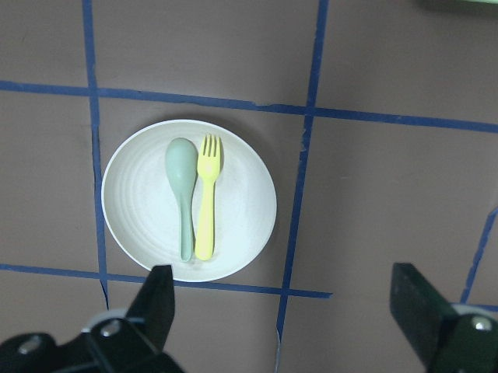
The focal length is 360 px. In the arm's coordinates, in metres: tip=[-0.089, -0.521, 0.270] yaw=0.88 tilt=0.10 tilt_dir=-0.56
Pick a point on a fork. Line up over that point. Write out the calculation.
Fork: at (207, 198)
Where the gripper would land: (267, 147)
Offset right in the image ≈ -0.071 m
Offset up in the image ≈ -0.057 m
Image right, in the arm's axes = (cos(yaw), sin(yaw)) = (cos(0.88), sin(0.88)) = (0.637, 0.771)
Image up, in the arm's axes = (-sin(yaw), cos(yaw)) = (-0.771, 0.637)
Move = offset right × image right + offset up × image up = -0.071 × (0.637, 0.771) + (-0.057) × (-0.771, 0.637) = (-0.001, -0.091) m
New position = tip + move = (-0.089, -0.521) + (-0.001, -0.091) = (-0.090, -0.612) m
Length of the move = √((-0.001)² + (-0.091)²) = 0.091 m
Lined up to begin with (within 0.02 m)? 0.091 ≥ 0.02, so no
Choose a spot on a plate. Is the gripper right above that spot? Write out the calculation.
Plate: at (241, 210)
Where the gripper would land: (267, 147)
Offset right in the image ≈ -0.032 m
Offset up in the image ≈ -0.077 m
Image right, in the arm's axes = (cos(yaw), sin(yaw)) = (cos(0.88), sin(0.88)) = (0.637, 0.771)
Image up, in the arm's axes = (-sin(yaw), cos(yaw)) = (-0.771, 0.637)
Move = offset right × image right + offset up × image up = -0.032 × (0.637, 0.771) + (-0.077) × (-0.771, 0.637) = (0.039, -0.074) m
New position = tip + move = (-0.089, -0.521) + (0.039, -0.074) = (-0.050, -0.595) m
Length of the move = √(0.039² + (-0.074)²) = 0.084 m
Lined up (within 0.02 m)? 0.084 ≥ 0.02, so no
